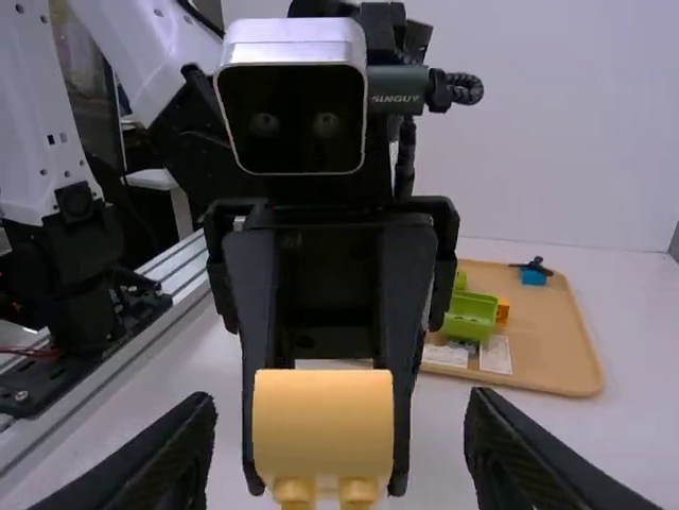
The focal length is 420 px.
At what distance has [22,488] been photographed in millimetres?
342

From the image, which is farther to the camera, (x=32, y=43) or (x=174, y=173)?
(x=32, y=43)

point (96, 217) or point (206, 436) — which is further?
point (96, 217)

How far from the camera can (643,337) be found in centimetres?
49.4

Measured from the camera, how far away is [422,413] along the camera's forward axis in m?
0.399

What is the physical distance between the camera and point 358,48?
0.110 meters

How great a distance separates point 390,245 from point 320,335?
54mm

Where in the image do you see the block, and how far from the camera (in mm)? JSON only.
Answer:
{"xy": [321, 423], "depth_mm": 90}

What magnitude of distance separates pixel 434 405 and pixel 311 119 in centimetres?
35.8

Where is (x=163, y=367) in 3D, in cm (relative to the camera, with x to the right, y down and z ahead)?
(-20.1, 12.2, 47.2)

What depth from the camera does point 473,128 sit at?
0.694 meters

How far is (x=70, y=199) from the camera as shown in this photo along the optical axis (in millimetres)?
355

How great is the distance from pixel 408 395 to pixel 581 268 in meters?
0.653

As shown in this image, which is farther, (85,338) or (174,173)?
(85,338)

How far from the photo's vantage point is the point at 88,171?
369 mm

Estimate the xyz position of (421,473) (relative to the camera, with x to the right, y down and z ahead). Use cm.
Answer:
(6.7, 17.7, 34.3)

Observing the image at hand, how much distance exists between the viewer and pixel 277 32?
0.112m

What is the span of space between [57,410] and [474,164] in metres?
0.671
